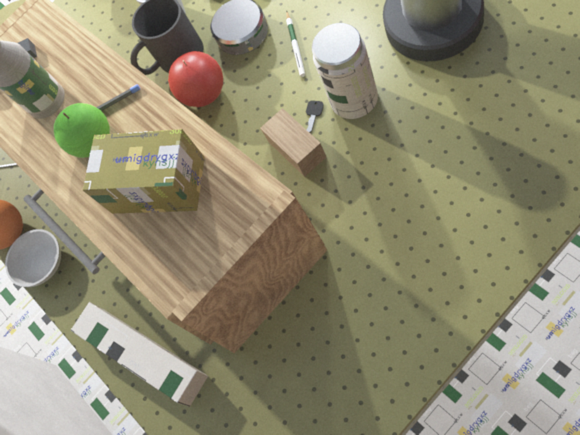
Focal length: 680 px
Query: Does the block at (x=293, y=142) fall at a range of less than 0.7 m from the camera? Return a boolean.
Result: false
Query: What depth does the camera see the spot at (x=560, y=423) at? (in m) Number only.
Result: 1.50
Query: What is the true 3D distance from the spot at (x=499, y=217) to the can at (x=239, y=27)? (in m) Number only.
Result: 0.48
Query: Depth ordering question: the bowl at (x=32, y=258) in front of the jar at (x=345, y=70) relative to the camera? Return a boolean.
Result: false
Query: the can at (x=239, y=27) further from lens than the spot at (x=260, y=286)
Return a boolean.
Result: true
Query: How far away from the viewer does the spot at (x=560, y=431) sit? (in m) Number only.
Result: 1.50
